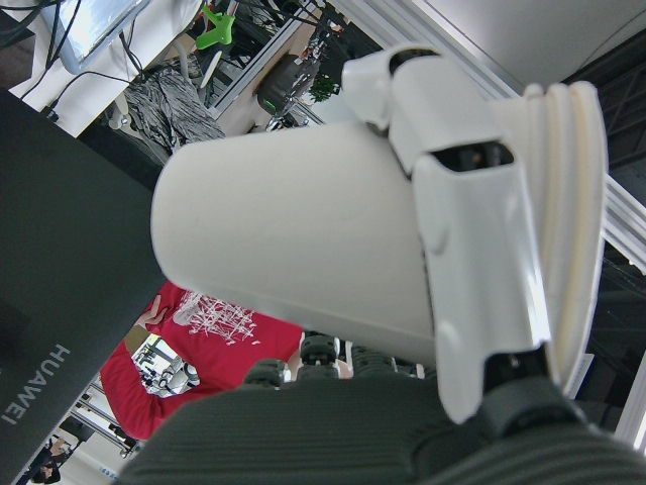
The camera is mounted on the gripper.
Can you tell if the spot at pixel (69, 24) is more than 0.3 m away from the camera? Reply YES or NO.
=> YES
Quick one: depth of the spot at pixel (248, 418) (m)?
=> It's about 0.087 m away.
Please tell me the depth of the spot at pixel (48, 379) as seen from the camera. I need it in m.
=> About 0.539 m.
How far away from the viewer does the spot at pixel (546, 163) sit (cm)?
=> Close to 9.8 cm.
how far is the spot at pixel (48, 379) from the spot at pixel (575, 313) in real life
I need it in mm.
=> The distance is about 594 mm.
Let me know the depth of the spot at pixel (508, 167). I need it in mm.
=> It's roughly 80 mm from the lens.
